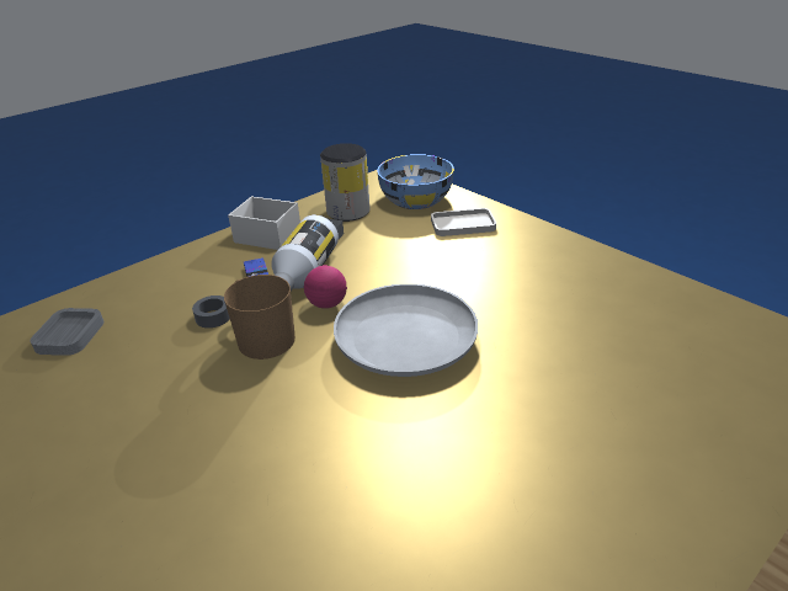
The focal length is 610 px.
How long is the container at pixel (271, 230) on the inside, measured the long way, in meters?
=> 0.081 m
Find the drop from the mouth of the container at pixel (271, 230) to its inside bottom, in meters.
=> 0.047 m
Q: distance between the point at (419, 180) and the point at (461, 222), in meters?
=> 0.159 m
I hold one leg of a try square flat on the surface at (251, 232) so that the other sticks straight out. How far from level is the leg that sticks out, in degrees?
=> 0°
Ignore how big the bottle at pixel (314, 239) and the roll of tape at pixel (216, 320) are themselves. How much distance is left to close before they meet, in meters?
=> 0.056 m
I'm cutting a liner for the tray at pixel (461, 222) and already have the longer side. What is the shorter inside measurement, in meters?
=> 0.056 m
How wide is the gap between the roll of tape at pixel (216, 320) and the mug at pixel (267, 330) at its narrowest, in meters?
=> 0.018 m
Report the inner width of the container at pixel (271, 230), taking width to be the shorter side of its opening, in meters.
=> 0.064 m
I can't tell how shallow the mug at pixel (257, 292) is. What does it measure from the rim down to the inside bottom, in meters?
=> 0.072 m
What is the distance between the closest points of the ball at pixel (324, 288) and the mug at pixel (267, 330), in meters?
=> 0.037 m
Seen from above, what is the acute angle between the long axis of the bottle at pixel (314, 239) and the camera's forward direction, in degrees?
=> 16°
